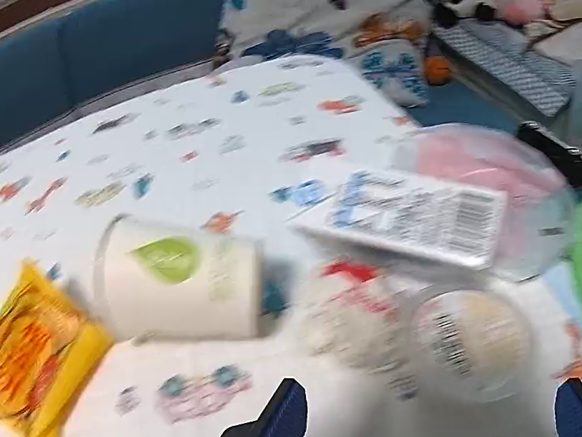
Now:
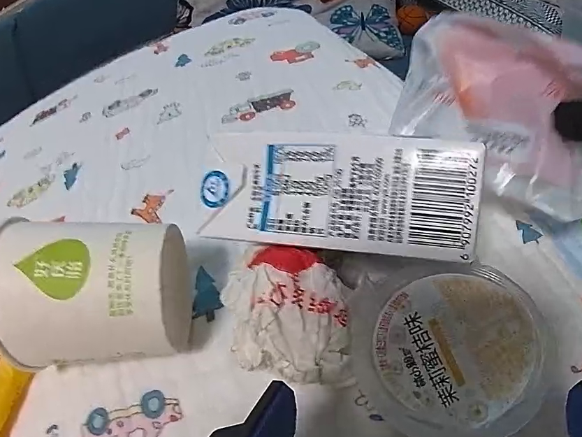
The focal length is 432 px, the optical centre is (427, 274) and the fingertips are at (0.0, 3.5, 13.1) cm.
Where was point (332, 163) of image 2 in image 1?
[402, 190]
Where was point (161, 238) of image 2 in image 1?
[252, 248]
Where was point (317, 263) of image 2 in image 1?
[378, 275]
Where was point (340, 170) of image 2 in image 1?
[407, 195]
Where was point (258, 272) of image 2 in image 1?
[332, 279]
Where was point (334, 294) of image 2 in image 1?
[388, 298]
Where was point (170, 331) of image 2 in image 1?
[250, 320]
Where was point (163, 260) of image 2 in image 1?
[254, 264]
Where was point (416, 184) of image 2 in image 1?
[457, 211]
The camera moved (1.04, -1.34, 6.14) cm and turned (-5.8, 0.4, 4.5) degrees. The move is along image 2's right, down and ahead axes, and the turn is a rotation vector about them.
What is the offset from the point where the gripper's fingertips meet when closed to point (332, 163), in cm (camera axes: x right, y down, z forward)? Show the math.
Match in image 1: (402, 190)
Lens distortion: too large to triangulate
Depth by eye ~ 14.4 cm
Right of the camera ~ -3.3 cm
Down from the camera ~ -3.9 cm
From the fingertips = (right, down, depth) - fingertips = (-3.3, -3.9, 14.4) - (0.0, 3.5, 13.1) = (-3.3, -7.4, 1.3) cm
Would closing now pinch that exact spot? no
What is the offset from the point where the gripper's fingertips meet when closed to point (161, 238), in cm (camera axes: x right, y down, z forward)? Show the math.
Match in image 1: (252, 248)
Lens distortion: too large to triangulate
Depth by eye ~ 13.7 cm
Right of the camera ~ -9.8 cm
Down from the camera ~ -1.3 cm
From the fingertips = (right, down, depth) - fingertips = (-9.8, -1.3, 13.7) - (0.0, 3.5, 13.1) = (-9.8, -4.8, 0.6) cm
Would closing now pinch that exact spot? no
